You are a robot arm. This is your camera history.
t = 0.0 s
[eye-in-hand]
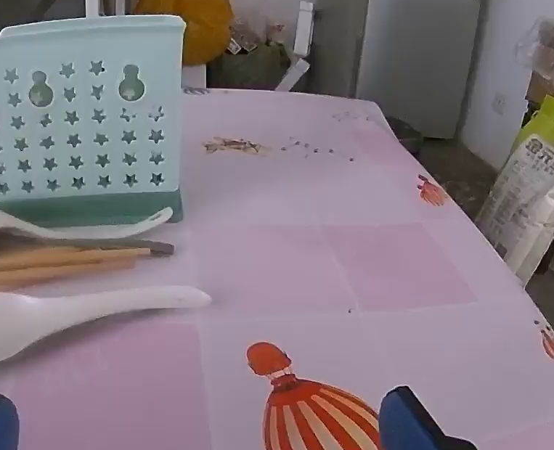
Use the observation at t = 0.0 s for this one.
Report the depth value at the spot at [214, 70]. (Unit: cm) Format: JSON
{"value_cm": 186.8}

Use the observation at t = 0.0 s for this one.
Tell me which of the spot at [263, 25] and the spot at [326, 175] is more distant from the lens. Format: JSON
{"value": "spot at [263, 25]"}

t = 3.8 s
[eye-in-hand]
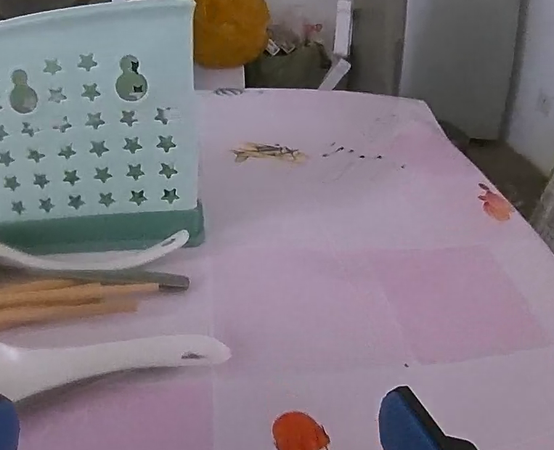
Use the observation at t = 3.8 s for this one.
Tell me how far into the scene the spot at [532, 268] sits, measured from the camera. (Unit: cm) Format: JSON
{"value_cm": 32.0}

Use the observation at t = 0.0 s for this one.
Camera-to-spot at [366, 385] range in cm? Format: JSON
{"value_cm": 25.1}

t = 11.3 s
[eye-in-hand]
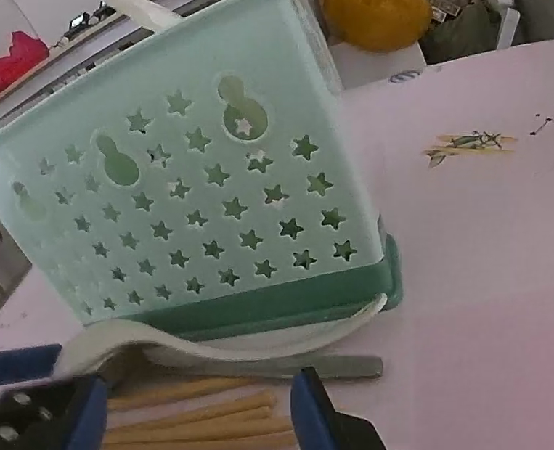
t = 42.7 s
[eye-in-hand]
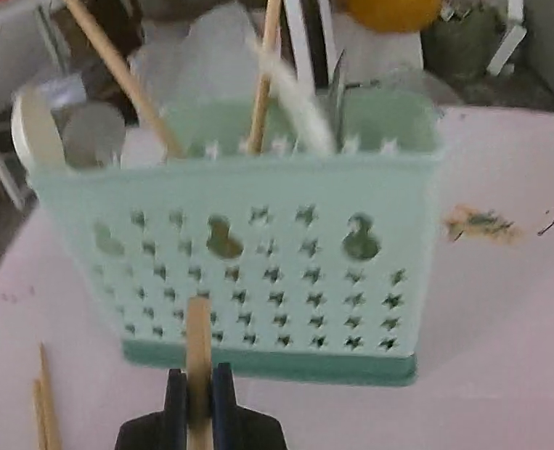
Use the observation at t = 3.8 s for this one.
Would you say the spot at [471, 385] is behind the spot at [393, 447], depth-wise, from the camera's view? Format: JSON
{"value": true}

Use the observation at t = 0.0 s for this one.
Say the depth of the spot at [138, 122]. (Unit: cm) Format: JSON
{"value_cm": 30.6}

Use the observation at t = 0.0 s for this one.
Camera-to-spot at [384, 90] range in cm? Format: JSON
{"value_cm": 184.5}

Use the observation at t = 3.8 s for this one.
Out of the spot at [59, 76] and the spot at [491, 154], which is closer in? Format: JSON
{"value": "spot at [59, 76]"}

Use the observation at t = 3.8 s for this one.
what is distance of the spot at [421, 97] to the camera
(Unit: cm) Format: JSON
{"value_cm": 174.9}

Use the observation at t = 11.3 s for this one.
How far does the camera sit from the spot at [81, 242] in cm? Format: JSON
{"value_cm": 20.6}

